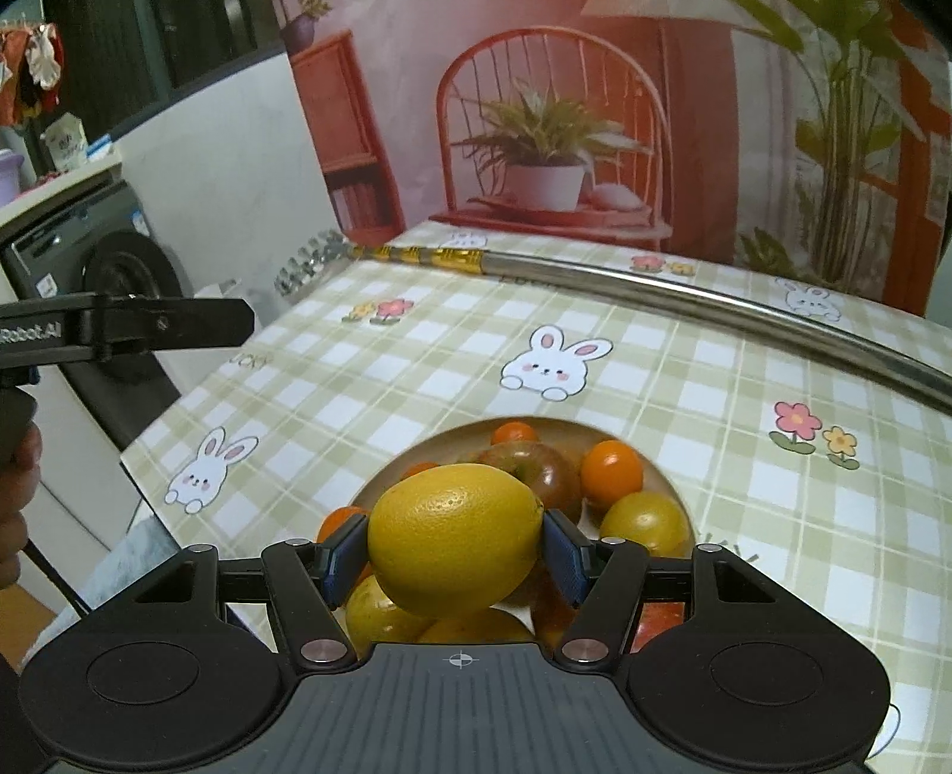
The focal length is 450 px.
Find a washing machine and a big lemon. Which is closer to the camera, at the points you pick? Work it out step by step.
Washing machine: pixel (97, 246), depth ≈ 90.2 cm
Big lemon: pixel (454, 533), depth ≈ 12.2 cm
Depths: 12.2 < 90.2
Closer to the camera: big lemon
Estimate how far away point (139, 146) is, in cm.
98.8
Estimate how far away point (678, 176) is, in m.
0.561
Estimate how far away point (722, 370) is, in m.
0.314
